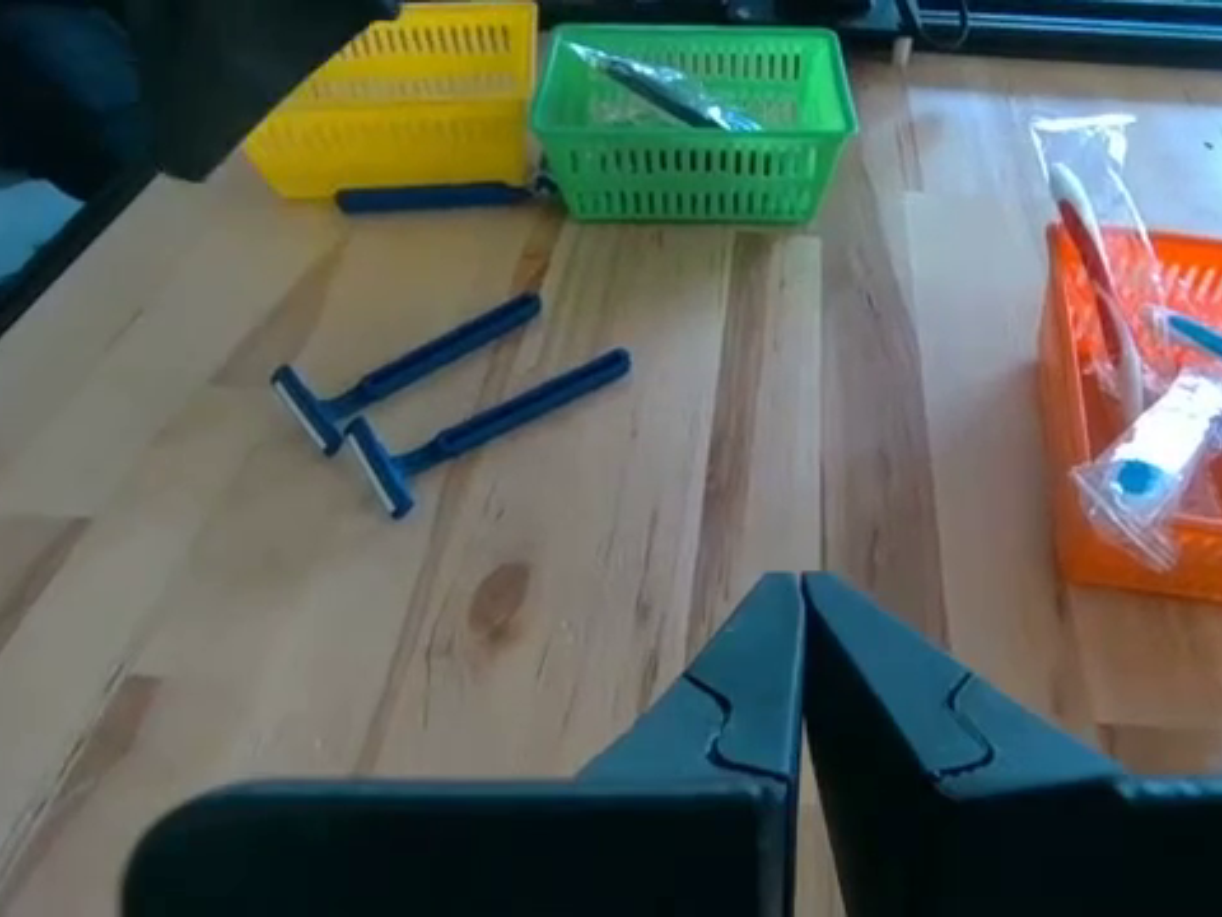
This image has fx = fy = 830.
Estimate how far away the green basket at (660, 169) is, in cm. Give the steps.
Actual span ≈ 15.2 cm
Edges: (533, 122), (856, 126)
Apparent span = √((856 − 533)² + (126 − 122)²) = 323 px
Distance from the camera = focal length × actual span ÷ apparent span = 830 × 15.2 ÷ 323 = 39.1 cm
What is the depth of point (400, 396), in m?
0.343
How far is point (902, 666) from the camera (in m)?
0.076
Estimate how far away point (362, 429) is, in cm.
31.6
